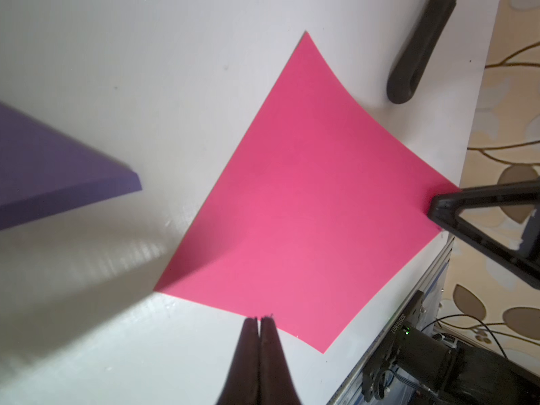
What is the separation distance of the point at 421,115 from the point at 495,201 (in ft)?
0.42

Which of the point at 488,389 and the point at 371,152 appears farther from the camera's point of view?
the point at 488,389

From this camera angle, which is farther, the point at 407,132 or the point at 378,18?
the point at 407,132

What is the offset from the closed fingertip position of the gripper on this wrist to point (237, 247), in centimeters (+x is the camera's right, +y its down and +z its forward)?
(-1.4, -2.7, 3.0)

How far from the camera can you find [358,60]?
6.10 inches

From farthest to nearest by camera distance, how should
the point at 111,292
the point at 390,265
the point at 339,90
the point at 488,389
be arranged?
the point at 488,389 → the point at 390,265 → the point at 339,90 → the point at 111,292

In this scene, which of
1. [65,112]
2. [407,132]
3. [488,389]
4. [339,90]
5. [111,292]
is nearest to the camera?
[65,112]

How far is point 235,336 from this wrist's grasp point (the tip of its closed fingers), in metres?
0.06

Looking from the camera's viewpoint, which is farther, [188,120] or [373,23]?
[373,23]

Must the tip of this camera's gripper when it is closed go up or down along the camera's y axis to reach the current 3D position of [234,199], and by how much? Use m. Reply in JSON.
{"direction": "up", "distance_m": 0.051}

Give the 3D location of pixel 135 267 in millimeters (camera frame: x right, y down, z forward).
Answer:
(-58, 26, 93)

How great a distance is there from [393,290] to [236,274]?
0.29 metres

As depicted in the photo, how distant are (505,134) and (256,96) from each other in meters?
0.57

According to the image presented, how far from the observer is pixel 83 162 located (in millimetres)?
73

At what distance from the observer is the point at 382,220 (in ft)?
0.60

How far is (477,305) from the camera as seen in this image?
22.44 inches

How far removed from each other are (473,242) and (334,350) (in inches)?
6.40

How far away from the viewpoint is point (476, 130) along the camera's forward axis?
47.5 centimetres

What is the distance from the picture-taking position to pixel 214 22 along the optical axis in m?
0.09

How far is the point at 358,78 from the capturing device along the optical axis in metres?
0.16

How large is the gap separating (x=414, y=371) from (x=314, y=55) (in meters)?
0.42

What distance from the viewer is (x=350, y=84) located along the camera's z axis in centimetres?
15.4

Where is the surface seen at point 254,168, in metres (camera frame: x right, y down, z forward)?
(-0.008, -0.017, 0.119)

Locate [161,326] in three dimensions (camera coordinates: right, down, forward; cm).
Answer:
(-5.3, 5.7, 10.7)

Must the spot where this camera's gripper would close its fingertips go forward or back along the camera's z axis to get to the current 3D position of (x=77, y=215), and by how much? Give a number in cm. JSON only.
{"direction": "back", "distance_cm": 1.9}

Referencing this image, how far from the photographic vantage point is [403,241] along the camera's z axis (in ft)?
0.63

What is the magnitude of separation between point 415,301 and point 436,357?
0.09 meters
